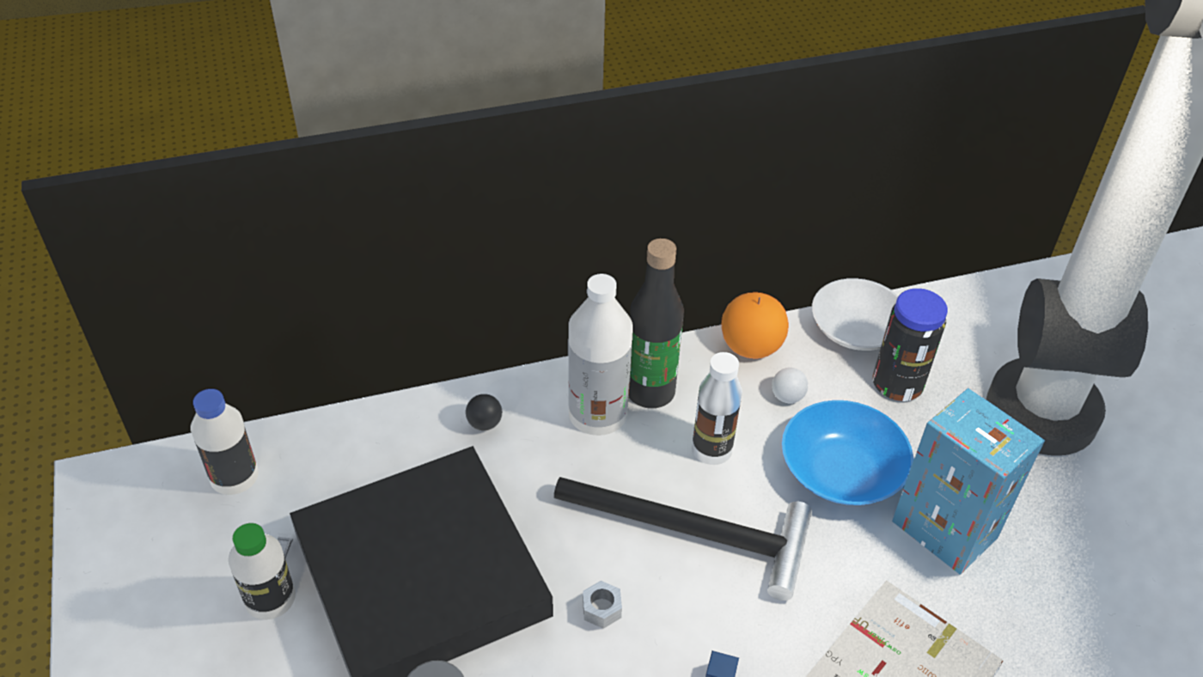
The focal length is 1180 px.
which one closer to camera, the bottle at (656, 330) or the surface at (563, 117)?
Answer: the bottle at (656, 330)
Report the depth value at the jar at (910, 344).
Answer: 1.34 m
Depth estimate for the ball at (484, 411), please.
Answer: 1.35 m
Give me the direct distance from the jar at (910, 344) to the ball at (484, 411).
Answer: 0.49 m
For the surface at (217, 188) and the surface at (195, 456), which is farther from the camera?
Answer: the surface at (217, 188)
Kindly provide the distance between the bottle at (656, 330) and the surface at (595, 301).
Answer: 0.09 m
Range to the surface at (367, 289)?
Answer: 1.76 m
